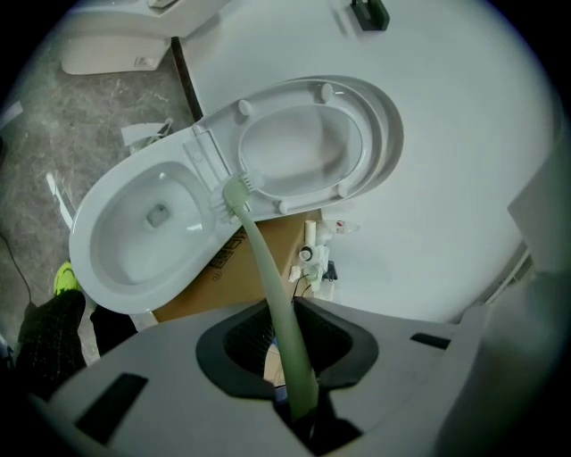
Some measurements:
I want to know how far pixel (x=277, y=157) is from the camera.
Answer: ~41.5 cm.
Give the depth of pixel (x=393, y=185) relative to the camera.
Answer: ~49.2 cm.
Give the depth of pixel (x=186, y=148) relative to the camera.
Answer: ~31.4 cm.
